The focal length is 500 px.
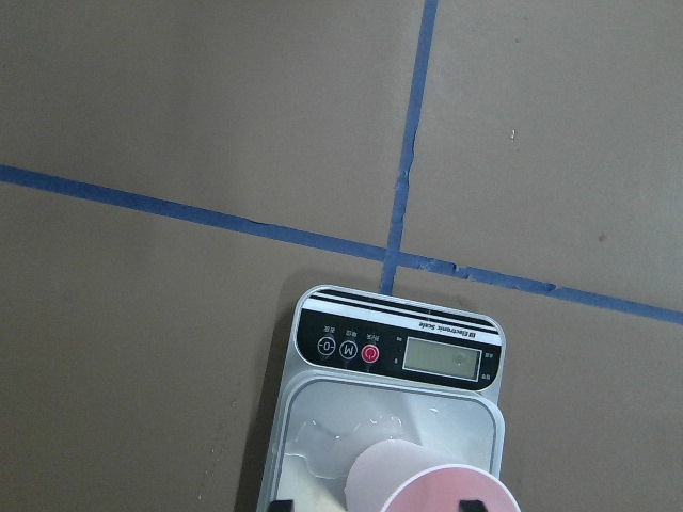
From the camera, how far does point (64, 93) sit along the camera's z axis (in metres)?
0.310

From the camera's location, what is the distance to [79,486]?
296 mm

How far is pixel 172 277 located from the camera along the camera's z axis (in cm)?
31.7

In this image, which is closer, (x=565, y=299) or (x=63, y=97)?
(x=63, y=97)

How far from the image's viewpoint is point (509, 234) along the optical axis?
0.372 m

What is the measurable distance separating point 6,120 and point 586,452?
1.505ft

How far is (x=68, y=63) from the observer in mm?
312

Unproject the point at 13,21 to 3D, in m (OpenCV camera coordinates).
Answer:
(-0.204, -0.148, 0.306)

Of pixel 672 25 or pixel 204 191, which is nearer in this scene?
pixel 204 191

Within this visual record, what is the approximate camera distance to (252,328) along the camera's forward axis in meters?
0.325

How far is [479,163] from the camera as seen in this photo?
0.371m

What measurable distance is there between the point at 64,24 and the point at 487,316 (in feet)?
1.130

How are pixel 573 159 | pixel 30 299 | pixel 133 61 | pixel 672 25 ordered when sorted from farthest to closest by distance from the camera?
pixel 672 25 → pixel 573 159 → pixel 133 61 → pixel 30 299

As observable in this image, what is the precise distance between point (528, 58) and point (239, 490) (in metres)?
0.377

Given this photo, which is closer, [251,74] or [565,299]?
[251,74]

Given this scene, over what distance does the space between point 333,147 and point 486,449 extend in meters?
0.225

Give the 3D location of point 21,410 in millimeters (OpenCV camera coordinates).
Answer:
(-189, 90, 292)

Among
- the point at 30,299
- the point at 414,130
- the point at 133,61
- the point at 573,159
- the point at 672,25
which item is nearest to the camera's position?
the point at 30,299

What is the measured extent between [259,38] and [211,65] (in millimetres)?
38

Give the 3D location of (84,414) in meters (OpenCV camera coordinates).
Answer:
(-0.156, 0.094, 0.300)

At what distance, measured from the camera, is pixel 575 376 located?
1.235 ft

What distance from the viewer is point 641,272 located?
0.397 m

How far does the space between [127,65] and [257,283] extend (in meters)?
0.163
